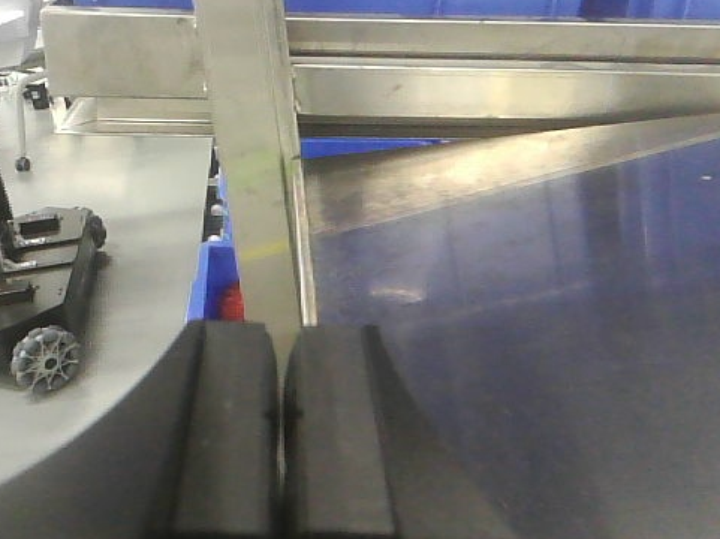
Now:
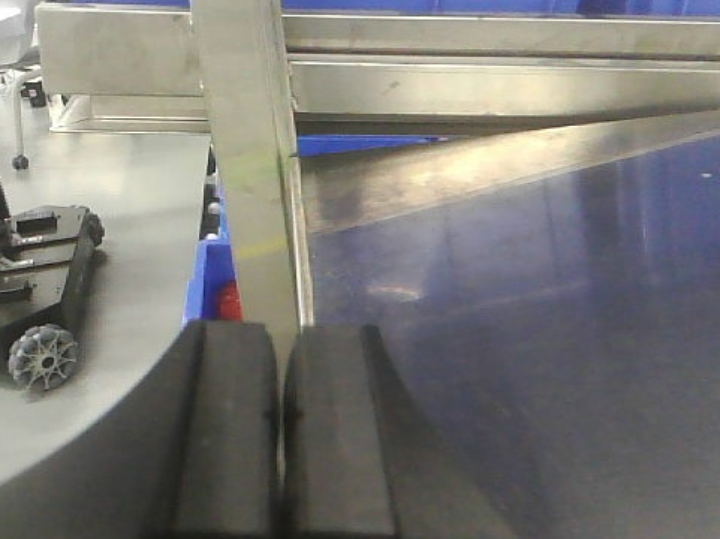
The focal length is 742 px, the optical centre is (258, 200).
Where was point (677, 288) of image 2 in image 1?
[677, 289]
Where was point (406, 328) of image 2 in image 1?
[408, 329]
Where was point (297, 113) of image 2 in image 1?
[299, 115]
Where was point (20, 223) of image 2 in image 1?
[22, 225]
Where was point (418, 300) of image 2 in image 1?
[420, 301]
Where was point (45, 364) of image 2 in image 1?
[48, 365]
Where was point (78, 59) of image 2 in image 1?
[82, 61]
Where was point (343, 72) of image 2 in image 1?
[346, 75]
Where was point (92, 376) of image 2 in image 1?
[93, 377]
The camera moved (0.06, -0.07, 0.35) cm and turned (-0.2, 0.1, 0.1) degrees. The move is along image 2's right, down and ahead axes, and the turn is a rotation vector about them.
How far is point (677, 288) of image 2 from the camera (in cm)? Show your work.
Same point in image 1: (677, 289)
Lens distortion: small
Corrected for the turn = (677, 289) rotated by (0.2, -0.1, -0.1) degrees = (675, 286)
Parallax in x = 675 - 677 = -2 px, too small to triangulate
Estimated depth ≈ 36.6 cm
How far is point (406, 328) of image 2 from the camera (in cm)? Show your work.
Same point in image 1: (408, 329)
Lens distortion: small
Corrected for the turn = (408, 329) rotated by (0.2, -0.1, -0.1) degrees = (407, 326)
Parallax in y = 326 - 328 = -2 px, too small to triangulate
Estimated depth ≈ 35.0 cm
